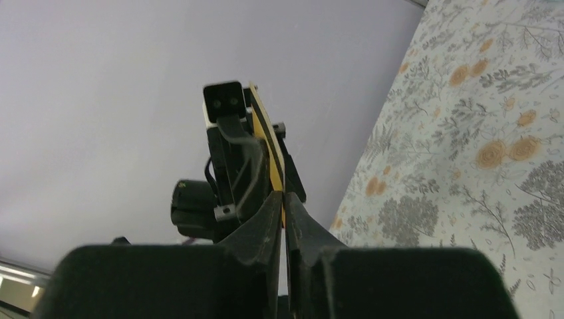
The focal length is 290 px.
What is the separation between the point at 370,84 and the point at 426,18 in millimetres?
188

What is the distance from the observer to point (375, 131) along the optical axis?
0.703m

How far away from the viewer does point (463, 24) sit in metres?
0.514

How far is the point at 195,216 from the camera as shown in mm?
320

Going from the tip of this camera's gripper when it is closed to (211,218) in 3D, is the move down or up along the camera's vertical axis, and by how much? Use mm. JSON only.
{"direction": "down", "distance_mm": 44}

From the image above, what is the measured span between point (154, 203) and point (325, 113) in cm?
49.6

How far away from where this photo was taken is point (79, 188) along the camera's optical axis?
707 millimetres

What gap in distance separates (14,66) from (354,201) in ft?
2.754

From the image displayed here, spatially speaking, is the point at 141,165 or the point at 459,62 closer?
the point at 459,62

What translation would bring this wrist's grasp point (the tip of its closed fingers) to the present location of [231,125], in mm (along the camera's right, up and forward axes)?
(-48, 52, 115)

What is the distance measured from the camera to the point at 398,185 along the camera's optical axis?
0.523m

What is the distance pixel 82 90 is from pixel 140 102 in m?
0.135

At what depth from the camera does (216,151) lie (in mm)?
269

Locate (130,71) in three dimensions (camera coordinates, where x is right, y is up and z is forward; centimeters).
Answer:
(-36.8, 21.8, 68.1)

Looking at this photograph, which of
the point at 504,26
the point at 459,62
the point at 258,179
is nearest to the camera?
the point at 258,179

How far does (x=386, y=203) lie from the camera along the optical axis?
1.768ft

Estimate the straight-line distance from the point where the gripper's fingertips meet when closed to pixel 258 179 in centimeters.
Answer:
4.8

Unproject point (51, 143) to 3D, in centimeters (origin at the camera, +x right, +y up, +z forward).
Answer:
(-56.2, 4.6, 68.5)

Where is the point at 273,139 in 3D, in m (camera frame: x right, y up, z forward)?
(-0.007, 0.015, 0.183)

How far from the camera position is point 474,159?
0.377 m

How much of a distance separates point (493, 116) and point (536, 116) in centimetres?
5.7

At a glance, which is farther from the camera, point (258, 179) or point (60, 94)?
point (60, 94)

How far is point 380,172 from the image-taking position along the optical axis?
1.995ft

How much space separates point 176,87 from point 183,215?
18.71 inches

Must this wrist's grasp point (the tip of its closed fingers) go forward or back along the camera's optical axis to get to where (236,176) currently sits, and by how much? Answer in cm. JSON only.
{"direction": "forward", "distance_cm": 10.0}

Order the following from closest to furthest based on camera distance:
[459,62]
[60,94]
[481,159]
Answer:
[481,159]
[459,62]
[60,94]

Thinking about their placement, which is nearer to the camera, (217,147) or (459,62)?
(217,147)
